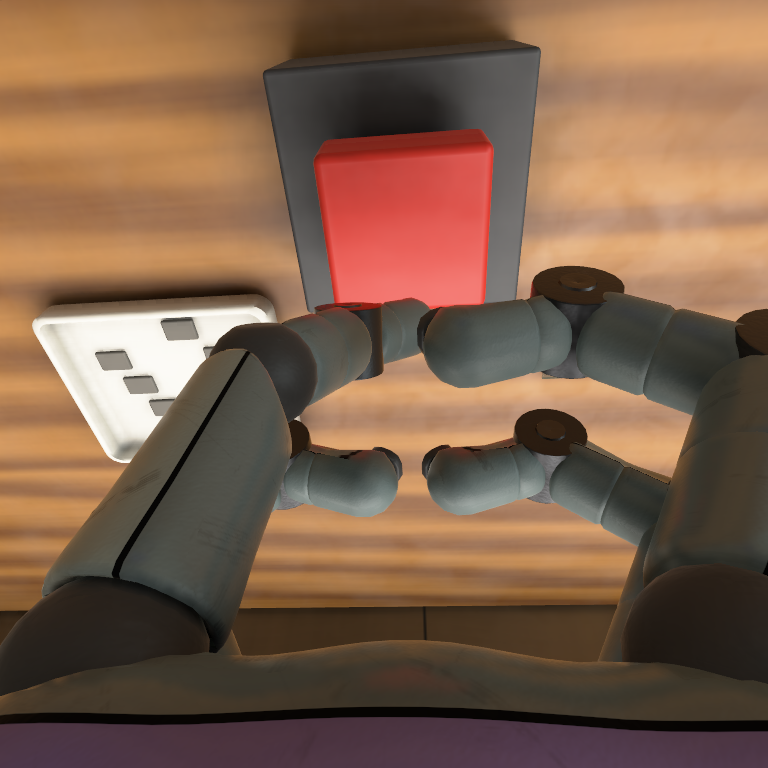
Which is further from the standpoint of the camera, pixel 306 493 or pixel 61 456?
pixel 61 456

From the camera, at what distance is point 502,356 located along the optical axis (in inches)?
3.31

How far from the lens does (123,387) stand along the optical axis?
1.068 feet

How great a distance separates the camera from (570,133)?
0.755ft

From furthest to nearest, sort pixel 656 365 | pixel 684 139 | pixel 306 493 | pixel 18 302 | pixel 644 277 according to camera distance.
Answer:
1. pixel 18 302
2. pixel 644 277
3. pixel 684 139
4. pixel 306 493
5. pixel 656 365

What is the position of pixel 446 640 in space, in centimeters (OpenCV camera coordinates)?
(7.3, 29.8, 56.6)

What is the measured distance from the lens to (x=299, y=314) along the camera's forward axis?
29.4cm

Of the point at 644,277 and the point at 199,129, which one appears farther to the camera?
the point at 644,277

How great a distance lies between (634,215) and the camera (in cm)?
25.2

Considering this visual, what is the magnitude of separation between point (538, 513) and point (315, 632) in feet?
1.108

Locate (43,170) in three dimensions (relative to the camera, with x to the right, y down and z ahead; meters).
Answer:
(-0.173, -0.108, 0.247)

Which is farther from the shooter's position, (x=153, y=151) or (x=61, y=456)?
(x=61, y=456)

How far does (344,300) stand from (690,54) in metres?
0.186

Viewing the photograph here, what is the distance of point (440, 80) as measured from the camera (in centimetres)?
17.6

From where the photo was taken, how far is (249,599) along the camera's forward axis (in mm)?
497

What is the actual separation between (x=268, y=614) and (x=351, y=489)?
0.581m

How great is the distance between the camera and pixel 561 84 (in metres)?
0.218

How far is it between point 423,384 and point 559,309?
0.238m

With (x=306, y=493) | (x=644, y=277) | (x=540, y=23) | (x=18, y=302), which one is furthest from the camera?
(x=18, y=302)

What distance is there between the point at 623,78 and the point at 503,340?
0.203 metres

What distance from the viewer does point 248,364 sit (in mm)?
74

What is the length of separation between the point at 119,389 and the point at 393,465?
0.278 m

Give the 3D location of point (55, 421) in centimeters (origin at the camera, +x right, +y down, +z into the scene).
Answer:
(-23.8, 2.7, 35.3)
